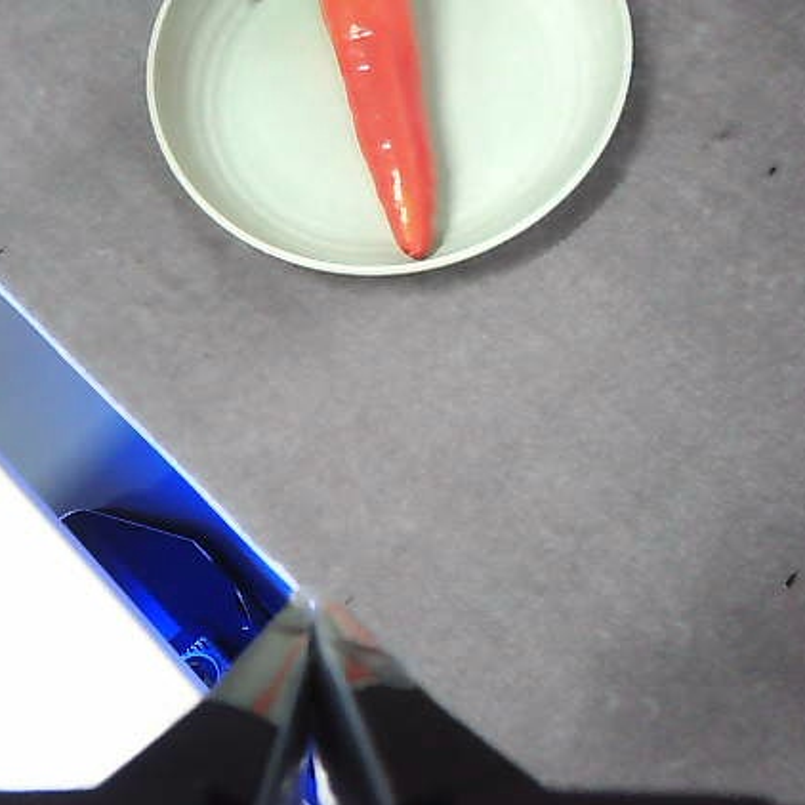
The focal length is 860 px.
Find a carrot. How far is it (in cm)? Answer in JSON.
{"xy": [372, 37], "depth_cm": 34.6}
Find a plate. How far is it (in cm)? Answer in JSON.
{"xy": [525, 77], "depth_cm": 36.9}
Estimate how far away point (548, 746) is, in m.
0.31
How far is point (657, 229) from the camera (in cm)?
34.7
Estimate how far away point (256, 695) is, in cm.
9.7
